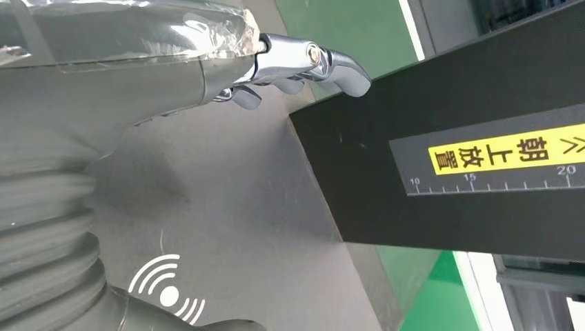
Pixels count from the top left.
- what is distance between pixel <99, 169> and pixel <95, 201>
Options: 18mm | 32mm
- 18mm
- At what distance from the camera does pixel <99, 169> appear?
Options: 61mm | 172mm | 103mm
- 172mm
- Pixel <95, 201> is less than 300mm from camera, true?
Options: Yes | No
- Yes
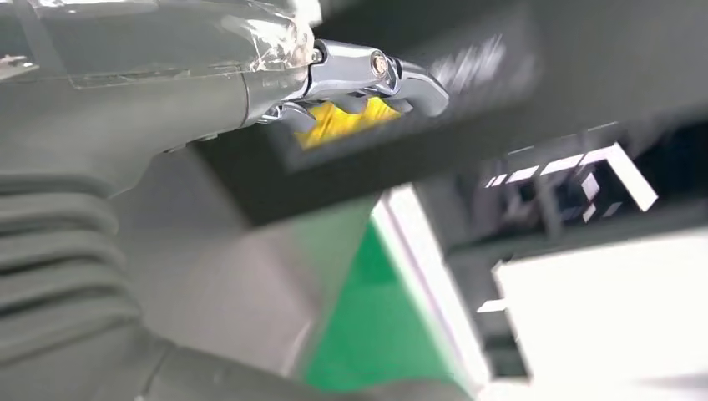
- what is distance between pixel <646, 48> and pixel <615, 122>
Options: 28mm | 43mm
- 43mm
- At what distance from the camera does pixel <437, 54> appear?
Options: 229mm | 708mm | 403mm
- 229mm
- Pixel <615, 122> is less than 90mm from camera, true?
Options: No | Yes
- No
